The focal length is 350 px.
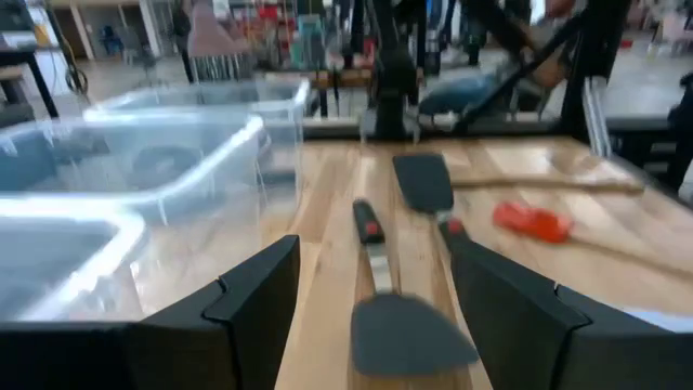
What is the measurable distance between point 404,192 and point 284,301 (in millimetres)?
422

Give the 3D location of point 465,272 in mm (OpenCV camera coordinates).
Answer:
(32, 20, 97)

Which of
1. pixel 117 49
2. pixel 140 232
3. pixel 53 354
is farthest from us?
pixel 117 49

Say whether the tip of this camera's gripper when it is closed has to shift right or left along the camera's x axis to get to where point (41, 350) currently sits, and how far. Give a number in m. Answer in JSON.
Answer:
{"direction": "left", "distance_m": 0.041}

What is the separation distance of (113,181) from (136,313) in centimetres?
29.8

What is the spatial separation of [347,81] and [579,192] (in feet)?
5.851

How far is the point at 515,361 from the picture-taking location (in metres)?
0.074

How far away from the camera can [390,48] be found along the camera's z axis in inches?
26.60

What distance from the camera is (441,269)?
0.360 meters

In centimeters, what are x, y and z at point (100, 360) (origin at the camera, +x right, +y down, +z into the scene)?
(-2.5, 1.6, 3.5)

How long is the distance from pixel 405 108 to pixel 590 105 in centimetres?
35.4

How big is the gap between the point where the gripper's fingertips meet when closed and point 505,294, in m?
0.041

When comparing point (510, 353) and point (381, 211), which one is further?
point (381, 211)

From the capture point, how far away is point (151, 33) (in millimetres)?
4298

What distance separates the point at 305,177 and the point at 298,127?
0.160 m

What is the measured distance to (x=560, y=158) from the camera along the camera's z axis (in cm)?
62.0

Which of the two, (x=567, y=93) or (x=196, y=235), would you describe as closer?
(x=196, y=235)

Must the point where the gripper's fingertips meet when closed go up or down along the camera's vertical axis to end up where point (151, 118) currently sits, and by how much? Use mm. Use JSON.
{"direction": "up", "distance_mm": 107}

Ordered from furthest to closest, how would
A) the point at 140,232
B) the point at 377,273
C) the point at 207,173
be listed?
1. the point at 377,273
2. the point at 207,173
3. the point at 140,232

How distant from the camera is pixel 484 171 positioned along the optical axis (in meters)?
0.571

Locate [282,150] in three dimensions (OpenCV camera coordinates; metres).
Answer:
(-0.084, -0.061, 0.436)

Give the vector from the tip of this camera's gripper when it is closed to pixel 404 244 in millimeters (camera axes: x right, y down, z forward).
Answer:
(53, 33, 293)

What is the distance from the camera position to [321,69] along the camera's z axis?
2.222m

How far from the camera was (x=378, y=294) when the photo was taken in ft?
1.064

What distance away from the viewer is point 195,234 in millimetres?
250

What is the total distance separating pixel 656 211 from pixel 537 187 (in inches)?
5.49

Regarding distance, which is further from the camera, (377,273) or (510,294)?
(377,273)
